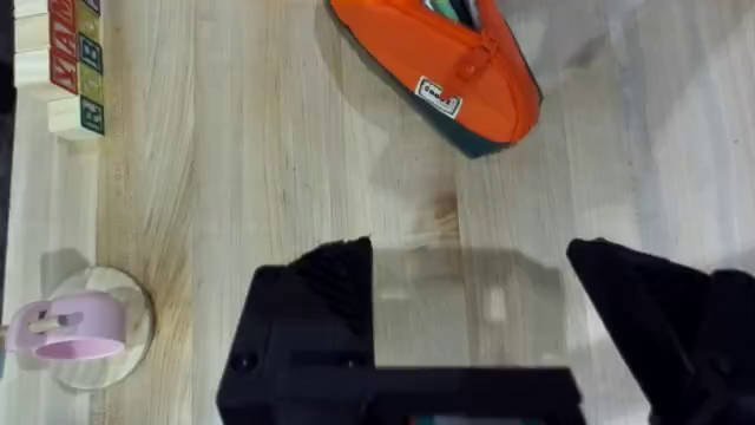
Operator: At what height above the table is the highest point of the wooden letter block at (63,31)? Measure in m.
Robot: Its top is 0.054 meters up.
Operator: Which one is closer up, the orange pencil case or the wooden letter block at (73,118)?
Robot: The orange pencil case is nearer the lens.
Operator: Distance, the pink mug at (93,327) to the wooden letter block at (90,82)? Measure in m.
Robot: Straight line: 0.227 meters.
